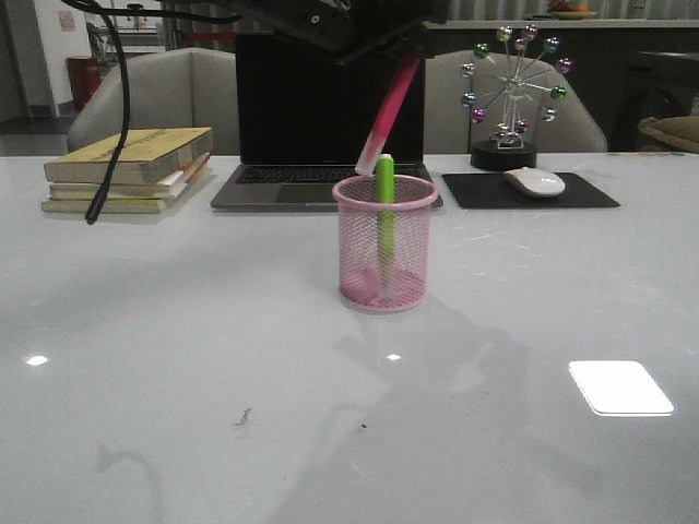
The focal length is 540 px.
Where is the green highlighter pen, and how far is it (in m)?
(384, 166), 0.483 m
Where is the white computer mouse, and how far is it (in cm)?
(540, 182), 73.1 cm
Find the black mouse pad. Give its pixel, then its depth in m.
(518, 188), 0.738 m
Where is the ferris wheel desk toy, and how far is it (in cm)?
(494, 95), 112.3 cm
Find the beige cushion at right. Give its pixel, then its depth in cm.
(683, 131), 156.2 cm
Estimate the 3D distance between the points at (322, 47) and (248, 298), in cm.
51.5
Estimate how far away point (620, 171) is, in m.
0.873
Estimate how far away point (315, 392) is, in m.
0.370
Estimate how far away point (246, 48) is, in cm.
84.9
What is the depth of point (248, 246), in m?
0.607
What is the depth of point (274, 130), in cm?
87.4
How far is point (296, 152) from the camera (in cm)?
87.6
